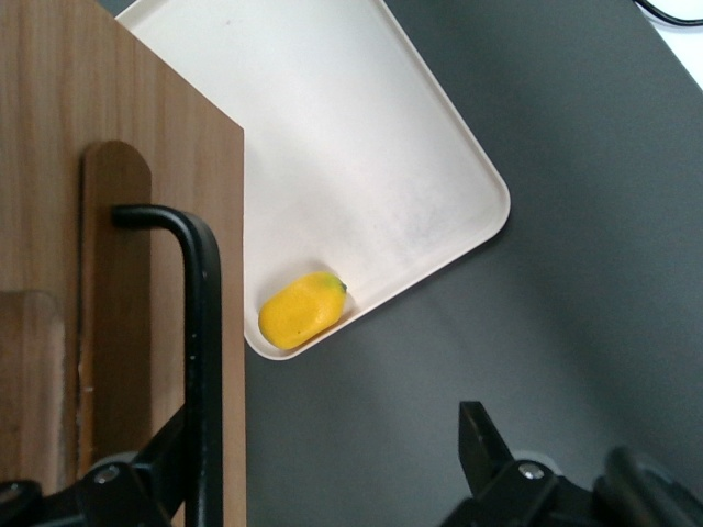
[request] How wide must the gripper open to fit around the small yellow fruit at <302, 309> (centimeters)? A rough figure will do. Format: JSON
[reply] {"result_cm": 5}
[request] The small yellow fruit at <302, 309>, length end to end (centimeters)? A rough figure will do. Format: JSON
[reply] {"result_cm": 8}
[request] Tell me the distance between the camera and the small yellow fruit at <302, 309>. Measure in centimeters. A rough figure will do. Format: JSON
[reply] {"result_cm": 35}
